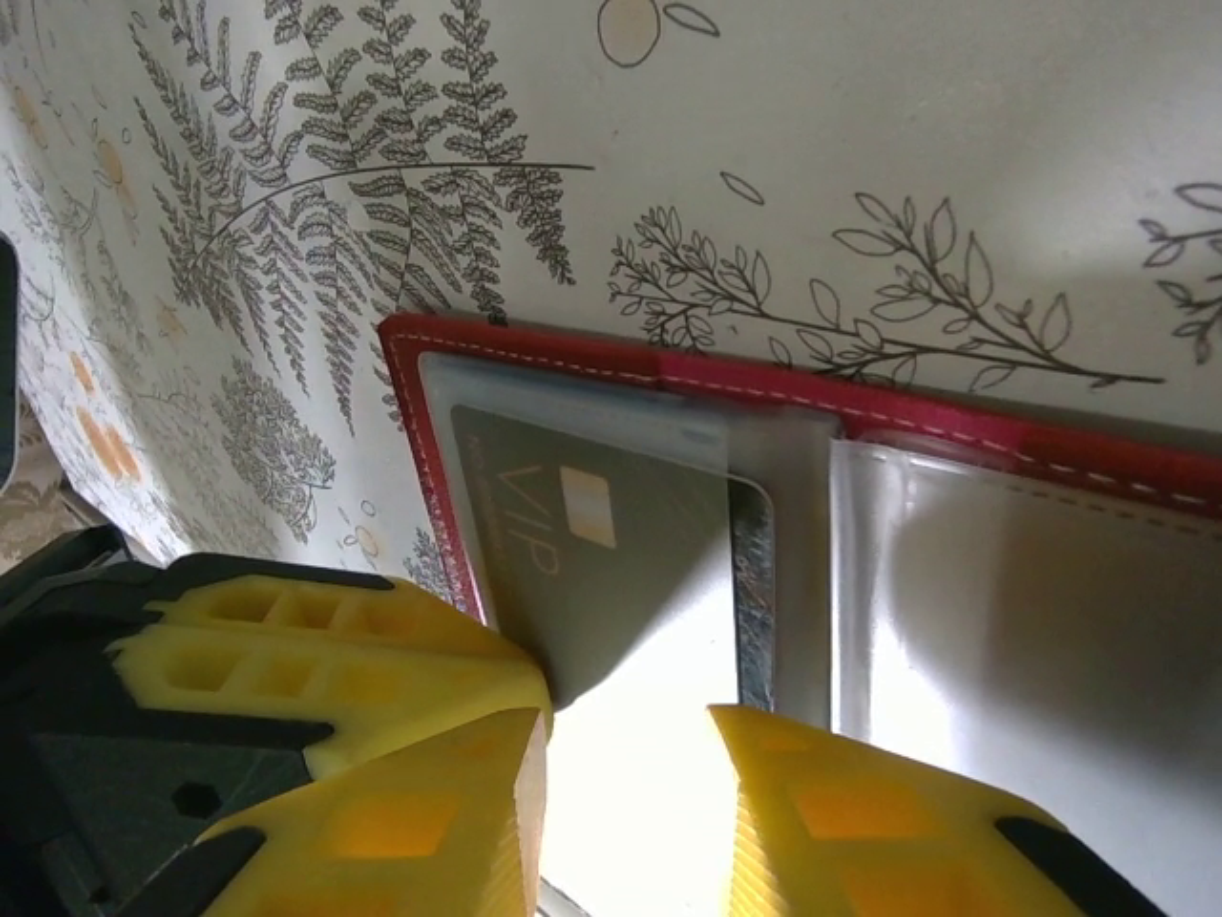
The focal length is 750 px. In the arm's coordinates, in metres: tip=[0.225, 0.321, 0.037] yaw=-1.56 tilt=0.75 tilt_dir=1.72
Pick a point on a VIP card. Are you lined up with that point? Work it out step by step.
VIP card: at (631, 767)
Spot straight below the gripper: (704, 668)
Offset right in the picture ≈ -0.017 m
Offset up in the picture ≈ -0.041 m
Picture right, in the arm's axes = (cos(yaw), sin(yaw)) = (cos(-1.56), sin(-1.56)) = (0.011, -1.000)
Picture up, in the arm's axes = (-sin(yaw), cos(yaw)) = (1.000, 0.011)
Move = offset right * picture right + offset up * picture up = -0.017 * (0.011, -1.000) + (-0.041) * (1.000, 0.011) = (-0.041, 0.017) m
New position = tip + move = (0.225, 0.321) + (-0.041, 0.017) = (0.184, 0.338) m
Length of the move = sqrt((-0.041)^2 + 0.017^2) = 0.044 m
Lined up (within 0.02 m)? 0.044 >= 0.02, so no
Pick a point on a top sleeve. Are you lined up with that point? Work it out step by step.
Top sleeve: at (594, 554)
Spot straight below the gripper: (704, 668)
Offset right in the picture ≈ -0.019 m
Offset up in the picture ≈ 0.012 m
Picture right, in the arm's axes = (cos(yaw), sin(yaw)) = (cos(-1.56), sin(-1.56)) = (0.011, -1.000)
Picture up, in the arm's axes = (-sin(yaw), cos(yaw)) = (1.000, 0.011)
Move = offset right * picture right + offset up * picture up = -0.019 * (0.011, -1.000) + 0.012 * (1.000, 0.011) = (0.012, 0.019) m
New position = tip + move = (0.225, 0.321) + (0.012, 0.019) = (0.237, 0.340) m
Length of the move = sqrt(0.012^2 + 0.019^2) = 0.022 m
Lined up (within 0.02 m)? 0.022 >= 0.02, so no
